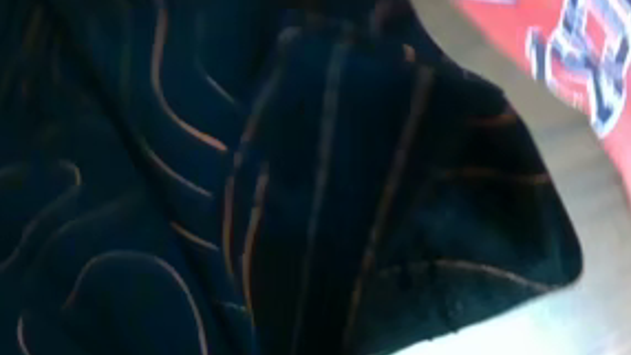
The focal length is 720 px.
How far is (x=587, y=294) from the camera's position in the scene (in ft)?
1.220

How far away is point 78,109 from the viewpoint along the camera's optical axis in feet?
0.968

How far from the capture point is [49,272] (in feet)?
1.036

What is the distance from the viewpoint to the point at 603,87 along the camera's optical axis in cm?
31.0

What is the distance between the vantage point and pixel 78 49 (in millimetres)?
287

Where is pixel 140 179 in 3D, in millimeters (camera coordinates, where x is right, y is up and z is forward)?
(-74, -1, 301)

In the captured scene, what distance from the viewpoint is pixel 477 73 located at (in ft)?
1.062

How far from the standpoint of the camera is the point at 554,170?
0.345m

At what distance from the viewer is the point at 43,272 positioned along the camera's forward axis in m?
0.316

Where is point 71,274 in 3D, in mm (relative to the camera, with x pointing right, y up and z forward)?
(-108, -43, 315)

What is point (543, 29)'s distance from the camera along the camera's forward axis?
0.304 meters

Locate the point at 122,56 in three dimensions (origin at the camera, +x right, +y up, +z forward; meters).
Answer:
(-0.078, 0.049, 0.287)
